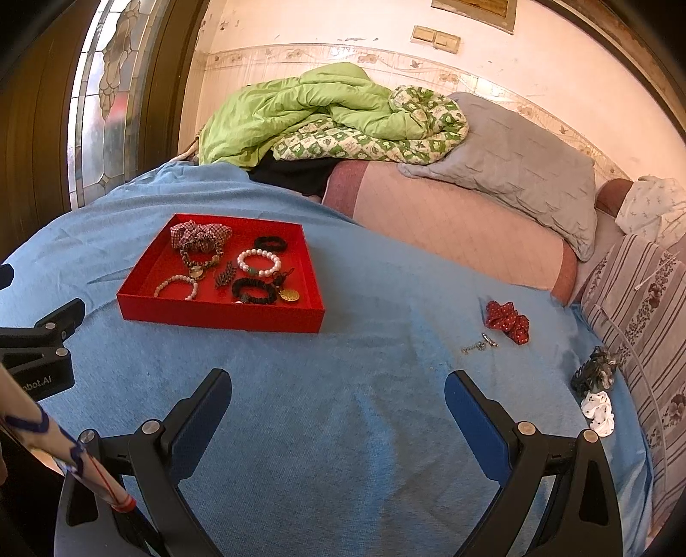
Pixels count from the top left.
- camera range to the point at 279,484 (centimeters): 15
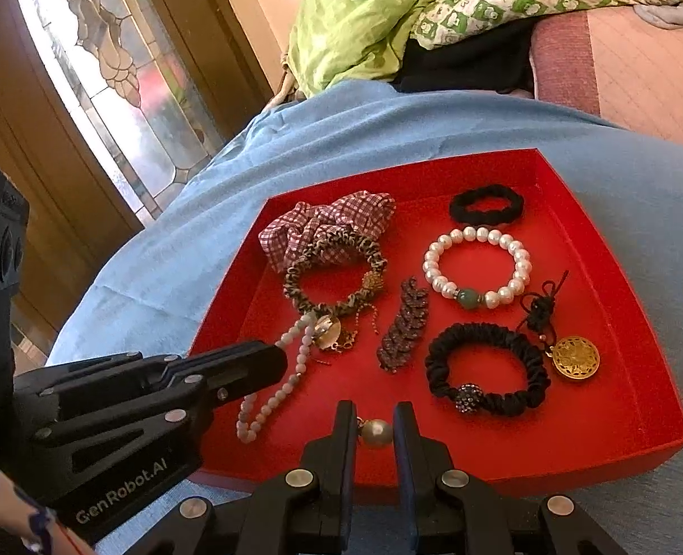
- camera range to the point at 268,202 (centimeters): 30
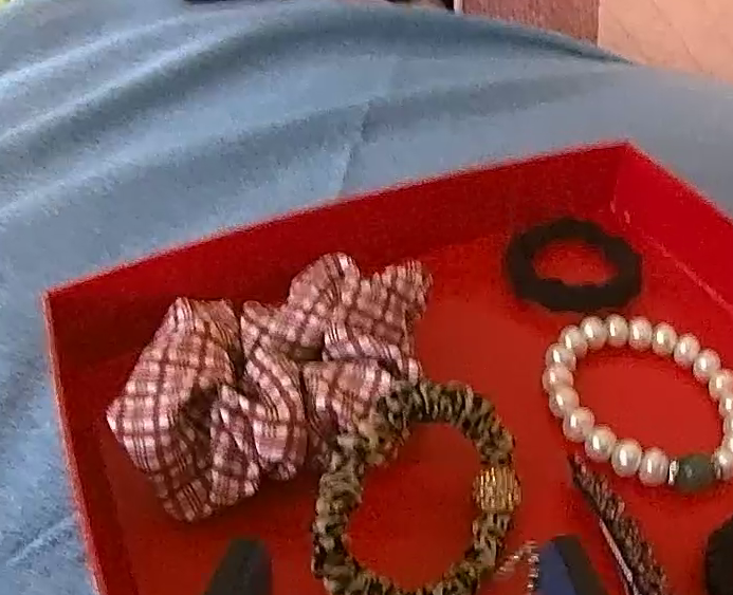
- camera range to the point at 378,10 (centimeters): 42
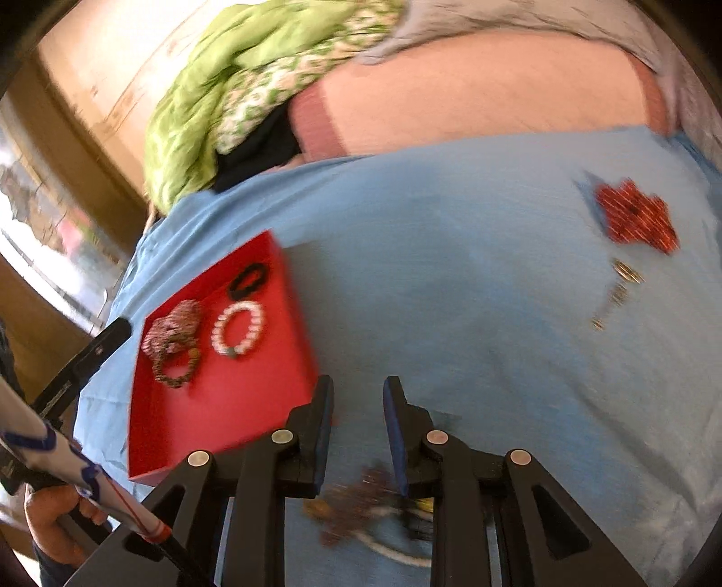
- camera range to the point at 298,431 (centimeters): 8
